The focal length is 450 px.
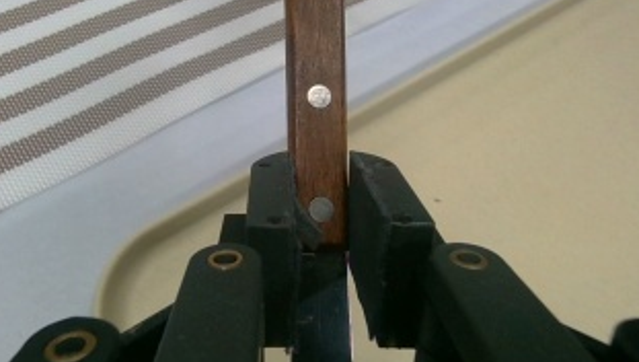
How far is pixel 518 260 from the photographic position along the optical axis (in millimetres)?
202

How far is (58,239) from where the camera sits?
0.536 feet

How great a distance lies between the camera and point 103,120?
0.186 m

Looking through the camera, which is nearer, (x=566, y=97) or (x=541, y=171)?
(x=541, y=171)

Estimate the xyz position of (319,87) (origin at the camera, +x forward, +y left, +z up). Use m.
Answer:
(0.099, 0.000, 0.021)

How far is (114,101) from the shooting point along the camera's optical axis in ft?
0.625

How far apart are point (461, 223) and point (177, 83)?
14.2cm

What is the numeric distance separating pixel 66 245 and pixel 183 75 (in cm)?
9.1

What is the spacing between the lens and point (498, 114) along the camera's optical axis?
23.1cm

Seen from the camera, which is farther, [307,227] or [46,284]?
[46,284]

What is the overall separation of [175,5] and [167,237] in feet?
0.403

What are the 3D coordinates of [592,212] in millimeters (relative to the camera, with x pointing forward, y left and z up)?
(221, -127, -15)

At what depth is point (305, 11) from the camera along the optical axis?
0.339ft

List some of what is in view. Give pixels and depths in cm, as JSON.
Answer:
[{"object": "handle", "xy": [313, 62], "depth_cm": 10.0}]

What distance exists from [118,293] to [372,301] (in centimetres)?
10.9

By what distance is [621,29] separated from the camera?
27.7 cm

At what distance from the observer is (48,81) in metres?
0.187

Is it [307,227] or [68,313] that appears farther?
[68,313]
